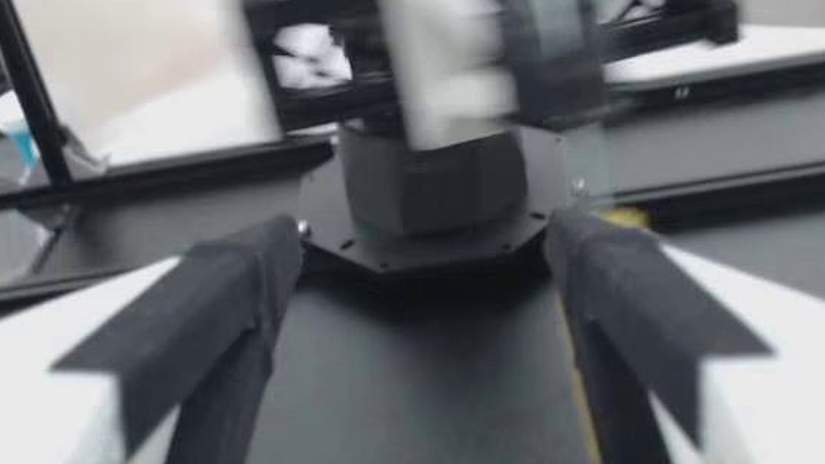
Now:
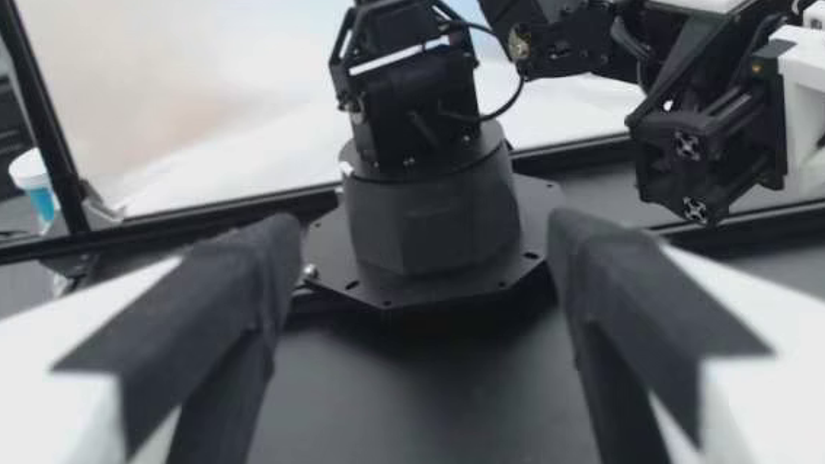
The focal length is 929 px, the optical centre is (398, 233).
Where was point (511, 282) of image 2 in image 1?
[516, 245]
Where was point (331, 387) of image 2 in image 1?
[323, 355]
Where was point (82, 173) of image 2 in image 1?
[62, 118]
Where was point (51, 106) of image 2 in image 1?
[29, 48]
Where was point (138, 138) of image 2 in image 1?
[123, 83]
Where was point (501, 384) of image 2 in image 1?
[504, 355]
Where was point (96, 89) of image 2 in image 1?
[77, 29]
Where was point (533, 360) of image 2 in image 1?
[538, 329]
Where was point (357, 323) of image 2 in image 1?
[351, 285]
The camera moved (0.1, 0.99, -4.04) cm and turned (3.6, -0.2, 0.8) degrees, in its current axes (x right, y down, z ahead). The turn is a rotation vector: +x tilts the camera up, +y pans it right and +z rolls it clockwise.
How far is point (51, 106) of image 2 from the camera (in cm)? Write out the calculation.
Match in image 1: (29, 48)
Lens distortion: small
With the camera's turn undone = (29, 48) rotated by (-3.6, 0.2, -0.8) degrees = (34, 113)
Disparity in x = 34 - 51 = -17 px
Pixels from centre = 34 - 398 = -364 px
Depth = (focal length * move right - pixels from centre * move ahead) / disparity = (929 * 0.1 - (-364) * (-4.04)) / (-17) = (92.9 - 1470.56) / (-17) = -1377.66 / (-17) = 81.0 cm
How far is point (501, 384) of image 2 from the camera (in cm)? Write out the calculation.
Match in image 1: (504, 355)
Lens distortion: small
With the camera's turn undone = (504, 355) rotated by (-3.6, 0.2, -0.8) degrees = (511, 413)
Disparity in y = 413 - 384 = 29 px
Pixels from centre = 413 - 233 = 180 px
Depth = (focal length * move down - pixels from centre * move ahead) / disparity = (929 * 0.99 - 180 * (-4.04)) / 29 = (919.71 - (-727.2)) / 29 = 1646.91 / 29 = 56.8 cm
